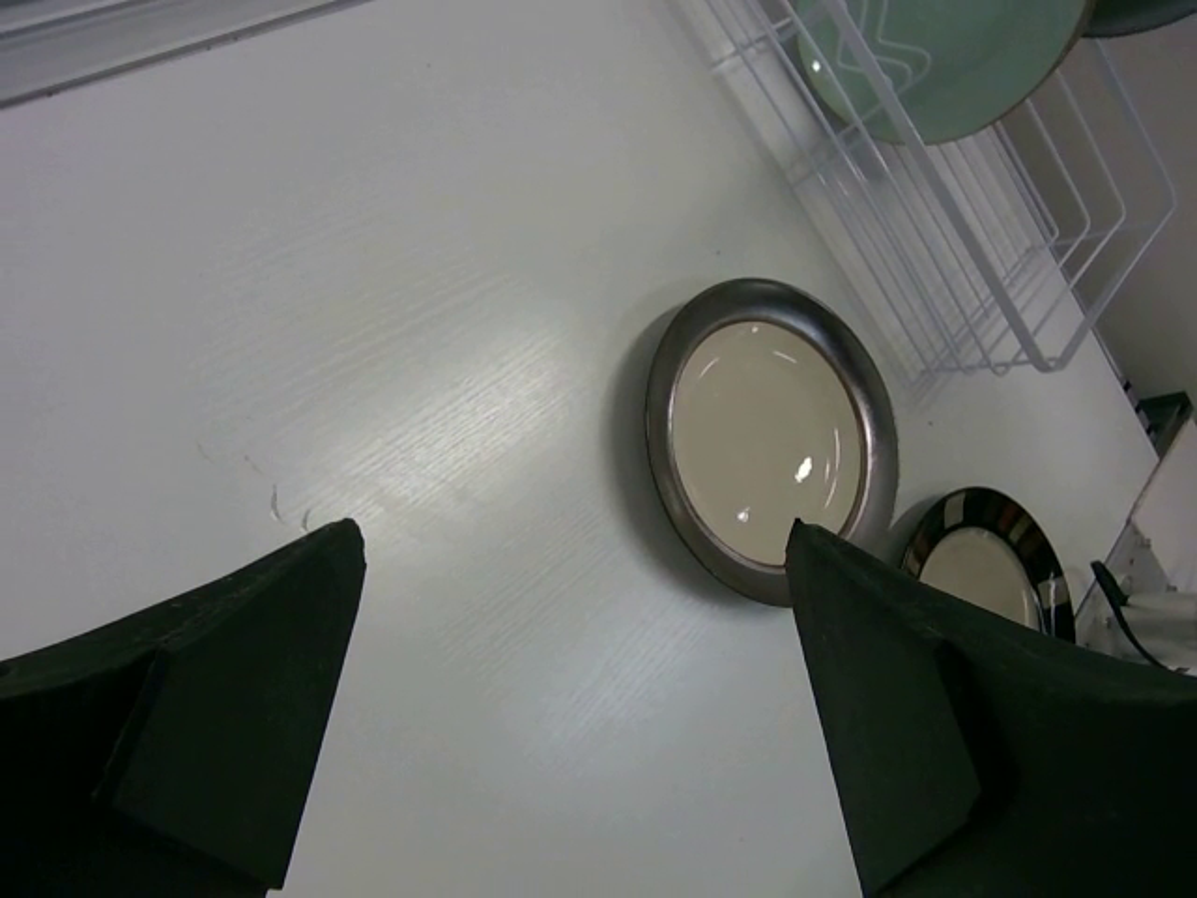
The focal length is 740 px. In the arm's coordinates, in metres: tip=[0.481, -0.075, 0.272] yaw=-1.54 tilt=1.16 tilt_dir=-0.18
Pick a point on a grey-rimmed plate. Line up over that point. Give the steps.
Grey-rimmed plate: at (750, 300)
Where the gripper would land: (371, 597)
Offset right in the image ≈ 0.232 m
Offset up in the image ≈ 0.200 m
Image right, in the arm's axes = (cos(yaw), sin(yaw)) = (cos(-1.54), sin(-1.54)) = (0.031, -1.000)
Image up, in the arm's axes = (-sin(yaw), cos(yaw)) = (1.000, 0.031)
Move = offset right × image right + offset up × image up = 0.232 × (0.031, -1.000) + 0.200 × (1.000, 0.031) = (0.207, -0.226) m
Target = tip + move = (0.481, -0.075) + (0.207, -0.226) = (0.688, -0.301) m
Distance to move = √(0.207² + (-0.226)²) = 0.306 m
Lined up before the move (within 0.02 m)? 0.306 ≥ 0.02, so no
